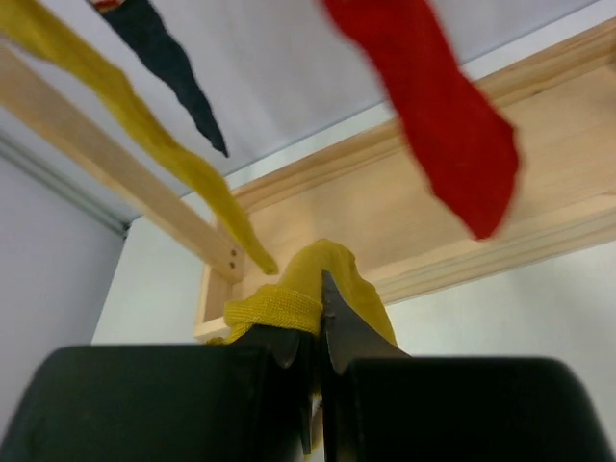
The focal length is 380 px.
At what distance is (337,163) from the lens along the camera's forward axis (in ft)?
1.769

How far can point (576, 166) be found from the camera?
38.6cm

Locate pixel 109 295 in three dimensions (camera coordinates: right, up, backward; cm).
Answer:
(-37.3, -11.6, -68.4)

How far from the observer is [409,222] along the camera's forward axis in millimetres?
448

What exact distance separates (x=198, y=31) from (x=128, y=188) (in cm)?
30.4

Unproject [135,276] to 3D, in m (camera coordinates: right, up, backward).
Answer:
(-0.322, -0.082, -0.677)

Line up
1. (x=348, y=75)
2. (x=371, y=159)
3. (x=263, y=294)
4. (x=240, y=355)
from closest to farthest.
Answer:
1. (x=240, y=355)
2. (x=263, y=294)
3. (x=371, y=159)
4. (x=348, y=75)

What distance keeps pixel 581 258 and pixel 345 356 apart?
0.358 metres

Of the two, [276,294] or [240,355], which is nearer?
[240,355]

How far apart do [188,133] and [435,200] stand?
46.3 cm

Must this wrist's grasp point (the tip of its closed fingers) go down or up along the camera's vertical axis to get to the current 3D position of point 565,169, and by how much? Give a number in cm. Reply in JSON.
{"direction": "up", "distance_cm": 8.4}

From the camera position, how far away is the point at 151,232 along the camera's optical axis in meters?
0.741

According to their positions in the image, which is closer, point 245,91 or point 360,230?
point 360,230

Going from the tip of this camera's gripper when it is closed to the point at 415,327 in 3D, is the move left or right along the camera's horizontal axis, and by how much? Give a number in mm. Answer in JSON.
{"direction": "right", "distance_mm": 102}

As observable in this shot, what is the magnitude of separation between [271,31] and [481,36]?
1.056ft

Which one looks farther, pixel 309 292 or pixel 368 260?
pixel 368 260

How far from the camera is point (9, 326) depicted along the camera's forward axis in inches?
23.18

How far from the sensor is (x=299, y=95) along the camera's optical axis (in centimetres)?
64.0

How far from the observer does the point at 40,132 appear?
329mm

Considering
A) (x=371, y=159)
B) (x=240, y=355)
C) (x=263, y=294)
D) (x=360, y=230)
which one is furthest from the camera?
(x=371, y=159)

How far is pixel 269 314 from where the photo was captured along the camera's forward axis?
94 millimetres

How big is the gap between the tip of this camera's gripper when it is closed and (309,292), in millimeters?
32

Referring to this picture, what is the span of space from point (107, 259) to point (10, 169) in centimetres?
23.7

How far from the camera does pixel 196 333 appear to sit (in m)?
0.447

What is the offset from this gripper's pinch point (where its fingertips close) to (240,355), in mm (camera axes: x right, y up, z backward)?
(-8, 7, 114)

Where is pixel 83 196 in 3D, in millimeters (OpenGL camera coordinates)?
(-476, 72, -771)

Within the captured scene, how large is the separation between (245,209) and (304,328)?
0.525 meters
